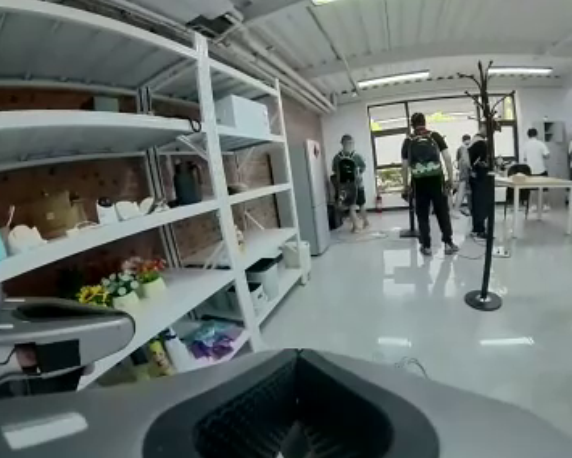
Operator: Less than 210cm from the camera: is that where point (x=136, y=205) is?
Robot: Yes
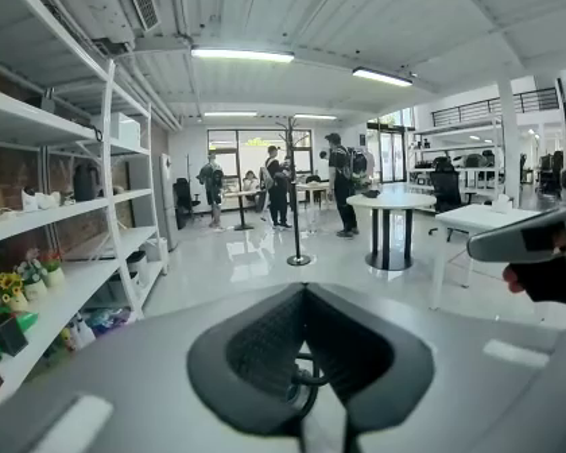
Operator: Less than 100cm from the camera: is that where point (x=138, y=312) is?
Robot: No
